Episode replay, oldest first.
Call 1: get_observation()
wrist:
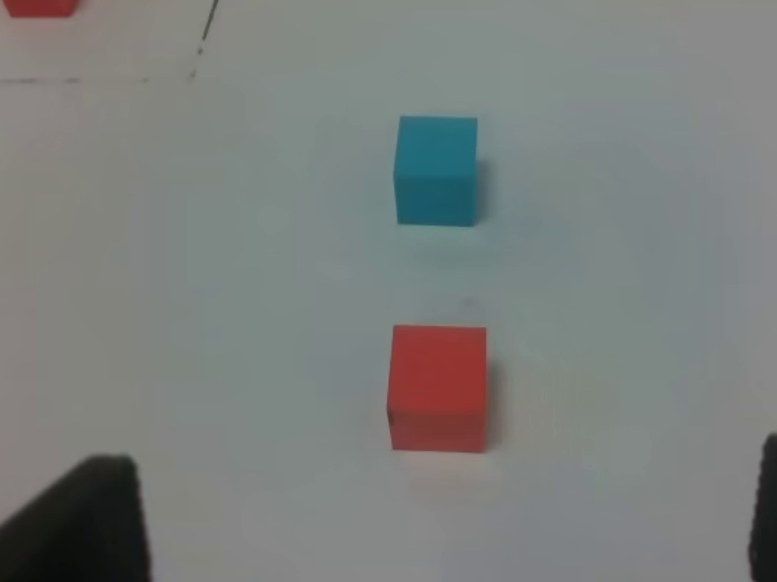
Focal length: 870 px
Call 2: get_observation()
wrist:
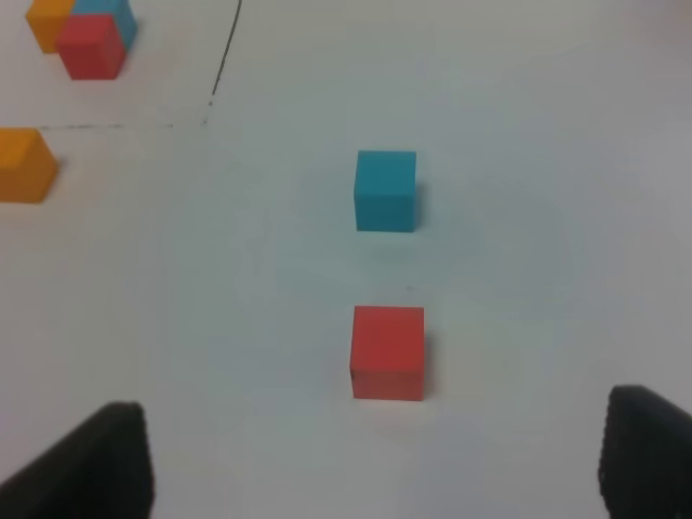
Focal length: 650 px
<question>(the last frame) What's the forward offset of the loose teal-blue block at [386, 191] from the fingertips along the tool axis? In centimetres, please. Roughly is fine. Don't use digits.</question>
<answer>thirty-two centimetres</answer>
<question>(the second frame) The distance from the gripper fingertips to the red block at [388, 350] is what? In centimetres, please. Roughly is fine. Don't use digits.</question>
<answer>twenty-four centimetres</answer>
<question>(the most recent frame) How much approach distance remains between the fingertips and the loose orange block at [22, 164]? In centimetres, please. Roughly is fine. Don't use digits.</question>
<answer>thirty-seven centimetres</answer>
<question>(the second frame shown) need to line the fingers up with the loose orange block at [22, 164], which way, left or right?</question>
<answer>left</answer>
